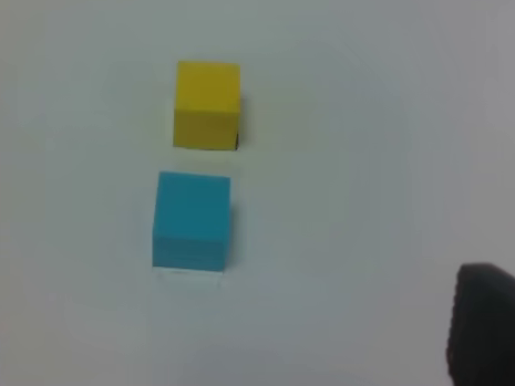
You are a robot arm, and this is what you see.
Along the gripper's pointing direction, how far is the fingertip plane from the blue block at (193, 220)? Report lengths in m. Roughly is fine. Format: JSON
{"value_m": 0.22}
